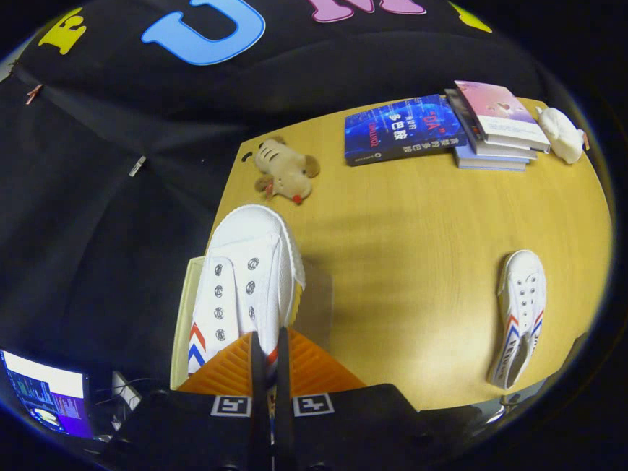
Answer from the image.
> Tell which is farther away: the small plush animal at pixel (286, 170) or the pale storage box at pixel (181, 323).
the small plush animal
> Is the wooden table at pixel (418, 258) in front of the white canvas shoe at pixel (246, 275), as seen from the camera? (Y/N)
N
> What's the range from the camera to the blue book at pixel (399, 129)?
43.3 cm
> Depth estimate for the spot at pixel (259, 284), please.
14.7 cm
